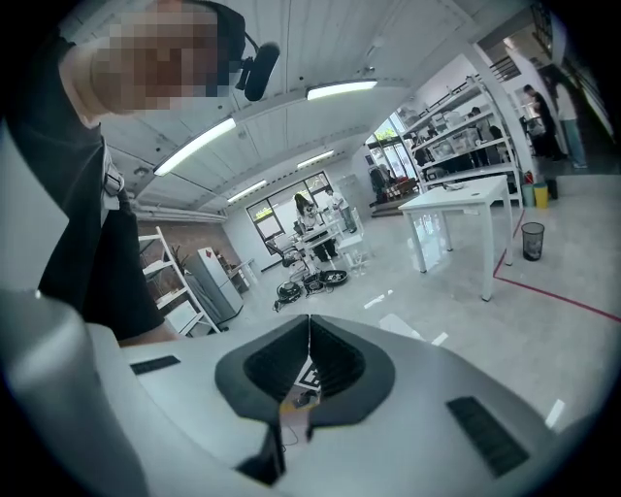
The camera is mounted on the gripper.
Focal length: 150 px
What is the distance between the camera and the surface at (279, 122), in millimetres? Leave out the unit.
2140
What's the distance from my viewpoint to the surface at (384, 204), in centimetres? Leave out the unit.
471.2
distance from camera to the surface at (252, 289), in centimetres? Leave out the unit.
381.4
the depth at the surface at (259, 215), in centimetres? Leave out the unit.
443.4
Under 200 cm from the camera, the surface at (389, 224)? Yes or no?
No
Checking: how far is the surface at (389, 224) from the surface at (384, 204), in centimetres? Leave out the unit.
171.4
